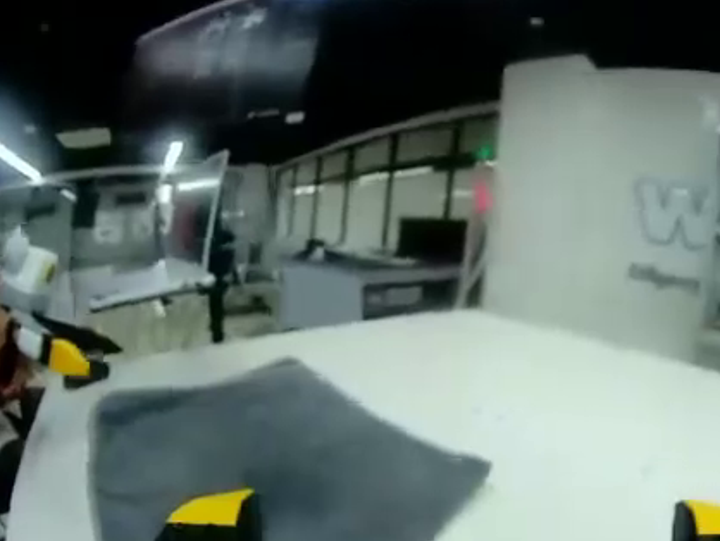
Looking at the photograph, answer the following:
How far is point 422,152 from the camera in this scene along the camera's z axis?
4134mm

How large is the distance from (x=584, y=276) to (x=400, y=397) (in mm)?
2377

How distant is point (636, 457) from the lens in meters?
0.281

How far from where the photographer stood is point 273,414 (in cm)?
39.5

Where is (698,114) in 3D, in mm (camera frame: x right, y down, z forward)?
(2150, -1268, 1547)

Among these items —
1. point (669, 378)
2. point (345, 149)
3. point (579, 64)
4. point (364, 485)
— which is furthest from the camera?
point (345, 149)

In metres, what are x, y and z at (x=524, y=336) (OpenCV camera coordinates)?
(0.398, 0.157, 0.814)

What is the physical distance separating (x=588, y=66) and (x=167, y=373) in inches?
123.92

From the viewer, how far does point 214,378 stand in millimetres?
523

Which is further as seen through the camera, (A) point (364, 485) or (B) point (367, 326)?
(B) point (367, 326)

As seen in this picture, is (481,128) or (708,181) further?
(481,128)

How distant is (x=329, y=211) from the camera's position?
5.482 meters

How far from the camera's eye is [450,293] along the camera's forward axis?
2740 mm

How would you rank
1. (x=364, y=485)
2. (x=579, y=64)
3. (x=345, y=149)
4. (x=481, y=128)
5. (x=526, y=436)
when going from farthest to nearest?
1. (x=345, y=149)
2. (x=481, y=128)
3. (x=579, y=64)
4. (x=526, y=436)
5. (x=364, y=485)

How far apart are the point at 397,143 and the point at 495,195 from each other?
6.658ft

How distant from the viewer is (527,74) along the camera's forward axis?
2.546 m

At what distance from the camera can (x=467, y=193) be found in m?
3.673

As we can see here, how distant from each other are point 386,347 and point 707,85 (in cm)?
283.5

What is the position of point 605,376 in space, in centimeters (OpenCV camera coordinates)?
(44.7, 18.6, 54.1)

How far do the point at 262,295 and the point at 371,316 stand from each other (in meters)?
1.634

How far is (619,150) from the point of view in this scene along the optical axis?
2054mm

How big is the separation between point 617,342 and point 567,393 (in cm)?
217.0
